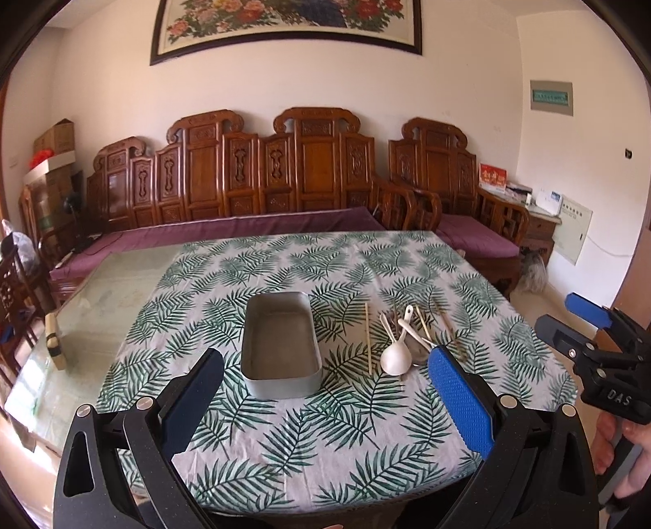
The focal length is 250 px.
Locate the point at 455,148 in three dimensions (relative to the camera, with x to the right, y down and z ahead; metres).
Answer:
(0.909, -0.829, 1.470)

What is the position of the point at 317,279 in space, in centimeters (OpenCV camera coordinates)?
(-2.1, 3.9, 64.3)

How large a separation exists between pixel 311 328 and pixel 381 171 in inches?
53.28

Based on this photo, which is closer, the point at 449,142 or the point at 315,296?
the point at 315,296

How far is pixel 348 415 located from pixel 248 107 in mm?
1606

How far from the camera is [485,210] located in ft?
4.823

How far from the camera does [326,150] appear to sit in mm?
1412

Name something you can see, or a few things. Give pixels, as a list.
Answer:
- table (101, 294)

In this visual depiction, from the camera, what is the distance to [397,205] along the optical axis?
1.134m

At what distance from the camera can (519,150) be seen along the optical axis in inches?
59.90

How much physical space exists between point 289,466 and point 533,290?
2000mm

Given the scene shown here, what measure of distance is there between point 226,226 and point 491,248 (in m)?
1.404

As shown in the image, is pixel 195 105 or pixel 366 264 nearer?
pixel 366 264

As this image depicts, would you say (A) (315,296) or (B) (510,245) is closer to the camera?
(A) (315,296)

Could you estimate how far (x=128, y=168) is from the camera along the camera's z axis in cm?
123.9

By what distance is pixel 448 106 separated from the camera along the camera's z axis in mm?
1374

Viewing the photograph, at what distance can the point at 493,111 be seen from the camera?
137.8 cm

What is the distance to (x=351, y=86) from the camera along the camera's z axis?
1.291 m
